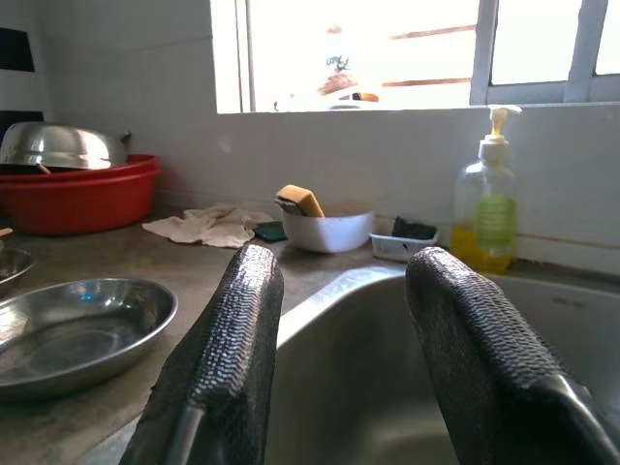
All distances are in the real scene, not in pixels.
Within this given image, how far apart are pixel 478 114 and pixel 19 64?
108.6 cm

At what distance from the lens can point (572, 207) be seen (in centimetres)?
45.4

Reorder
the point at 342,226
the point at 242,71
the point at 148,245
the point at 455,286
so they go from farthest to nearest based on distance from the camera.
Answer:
the point at 242,71, the point at 148,245, the point at 342,226, the point at 455,286

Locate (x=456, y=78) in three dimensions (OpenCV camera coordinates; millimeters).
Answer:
(320, -327, 855)

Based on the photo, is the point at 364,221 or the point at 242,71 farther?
the point at 242,71

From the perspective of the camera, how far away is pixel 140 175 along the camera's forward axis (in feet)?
2.269

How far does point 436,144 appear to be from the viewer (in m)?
0.522

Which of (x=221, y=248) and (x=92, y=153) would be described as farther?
(x=92, y=153)

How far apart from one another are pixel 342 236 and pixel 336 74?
0.504m

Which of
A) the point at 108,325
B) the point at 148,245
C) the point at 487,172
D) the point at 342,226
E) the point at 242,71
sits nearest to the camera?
the point at 108,325

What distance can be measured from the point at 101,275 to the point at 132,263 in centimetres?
4.7

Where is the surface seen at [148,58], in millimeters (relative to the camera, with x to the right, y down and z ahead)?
(-339, -354, 813)

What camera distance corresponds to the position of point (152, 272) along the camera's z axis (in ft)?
1.601

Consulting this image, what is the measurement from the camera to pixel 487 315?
68 millimetres

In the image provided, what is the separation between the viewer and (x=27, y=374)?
0.942 feet

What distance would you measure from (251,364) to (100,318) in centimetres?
35.7

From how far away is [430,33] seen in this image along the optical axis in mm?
859

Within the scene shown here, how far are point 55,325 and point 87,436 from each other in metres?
0.160

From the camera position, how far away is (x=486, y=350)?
0.062 m

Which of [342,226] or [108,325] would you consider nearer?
[108,325]

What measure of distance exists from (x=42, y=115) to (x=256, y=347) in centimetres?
123.1

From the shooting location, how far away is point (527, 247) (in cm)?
48.9

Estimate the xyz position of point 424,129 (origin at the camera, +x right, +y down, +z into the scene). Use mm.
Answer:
(154, -133, 526)
